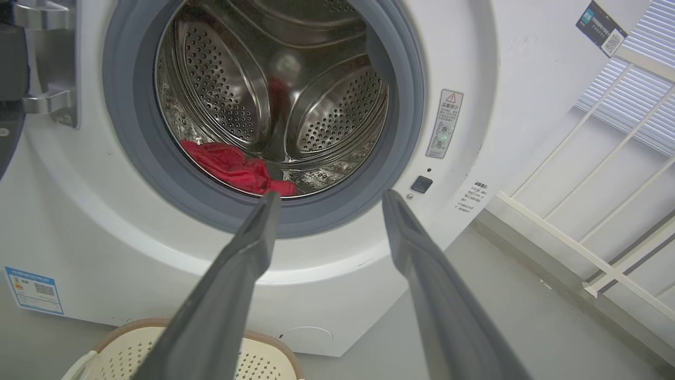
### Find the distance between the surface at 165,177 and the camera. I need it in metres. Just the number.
0.313

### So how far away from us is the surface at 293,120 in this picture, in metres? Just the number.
0.684

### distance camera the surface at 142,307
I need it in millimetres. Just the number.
412

